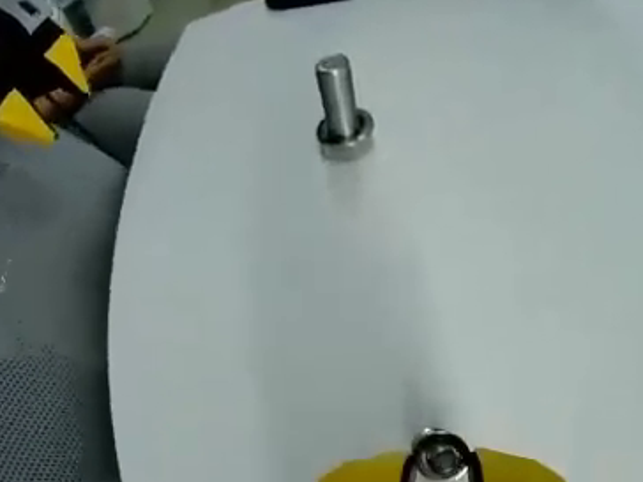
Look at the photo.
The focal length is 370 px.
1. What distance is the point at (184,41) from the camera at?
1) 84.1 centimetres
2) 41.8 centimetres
2
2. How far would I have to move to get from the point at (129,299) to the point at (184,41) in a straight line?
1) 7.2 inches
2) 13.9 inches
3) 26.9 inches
2
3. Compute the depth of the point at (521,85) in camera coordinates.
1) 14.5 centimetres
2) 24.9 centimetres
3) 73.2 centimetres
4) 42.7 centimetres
2
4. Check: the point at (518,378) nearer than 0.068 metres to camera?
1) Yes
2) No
2
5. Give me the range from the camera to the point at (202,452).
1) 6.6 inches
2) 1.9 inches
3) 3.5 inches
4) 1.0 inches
1
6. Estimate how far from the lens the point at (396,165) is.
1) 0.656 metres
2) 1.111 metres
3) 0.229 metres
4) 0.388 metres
3
